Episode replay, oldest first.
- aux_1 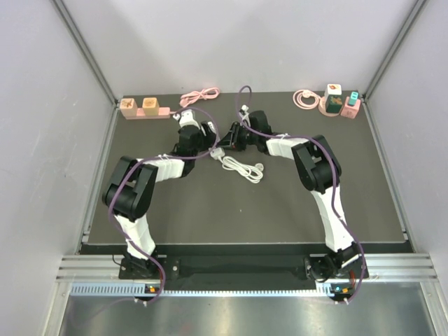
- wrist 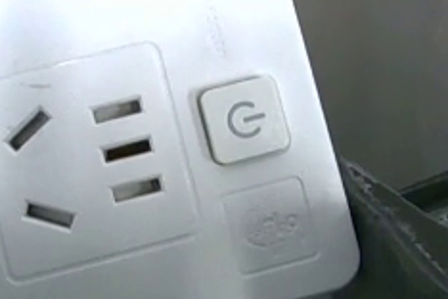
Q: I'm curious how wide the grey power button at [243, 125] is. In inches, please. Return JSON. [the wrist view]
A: {"result_in": 0.5}
